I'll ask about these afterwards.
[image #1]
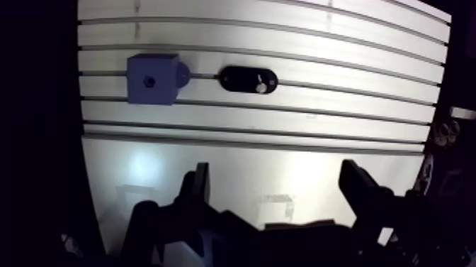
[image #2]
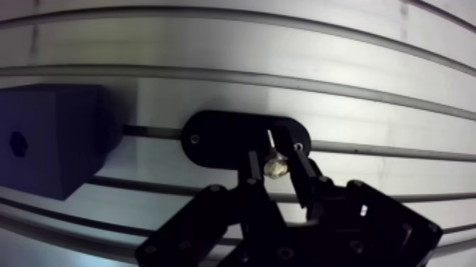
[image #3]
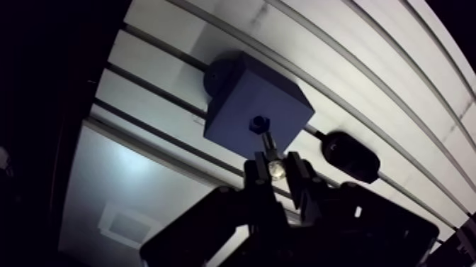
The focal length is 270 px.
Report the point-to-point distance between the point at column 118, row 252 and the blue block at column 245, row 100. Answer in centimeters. 38.6
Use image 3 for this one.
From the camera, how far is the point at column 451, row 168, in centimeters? 36.2
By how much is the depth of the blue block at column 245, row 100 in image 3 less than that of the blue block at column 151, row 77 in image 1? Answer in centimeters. 18.4
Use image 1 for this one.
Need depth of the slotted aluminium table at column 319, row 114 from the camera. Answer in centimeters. 51.6
